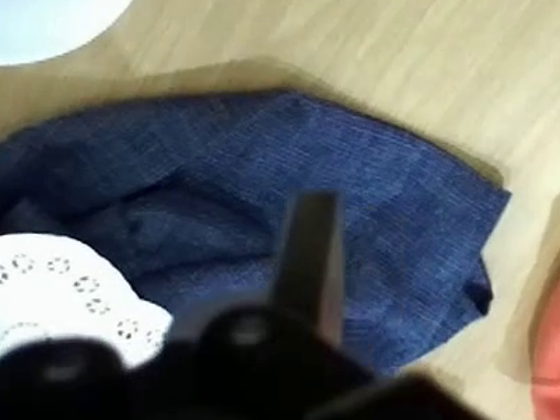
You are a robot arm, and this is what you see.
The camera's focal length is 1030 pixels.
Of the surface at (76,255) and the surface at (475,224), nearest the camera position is the surface at (76,255).
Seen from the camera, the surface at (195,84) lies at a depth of 58 centimetres.
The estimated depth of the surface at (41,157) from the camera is 58 centimetres.
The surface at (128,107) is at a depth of 58 centimetres.
